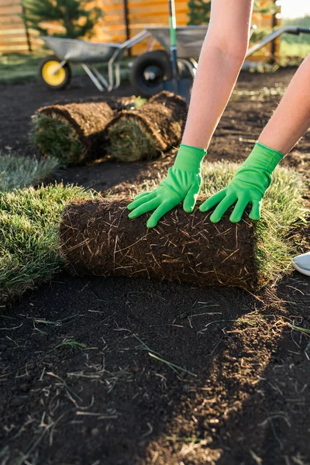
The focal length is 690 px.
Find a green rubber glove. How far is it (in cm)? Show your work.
Pixel: (246, 186)
Edge pixels: (215, 222), (276, 150)
Apparent size = sqrt((276 - 215)**2 + (222 - 150)**2) = 94 px
Real size ~ 18.0 cm
Depth = focal length * real size / apparent size = 690 * 18.0 / 94 = 132.1 cm
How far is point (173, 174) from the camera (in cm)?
134.5
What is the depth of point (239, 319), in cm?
125.9
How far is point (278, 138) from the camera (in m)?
1.30
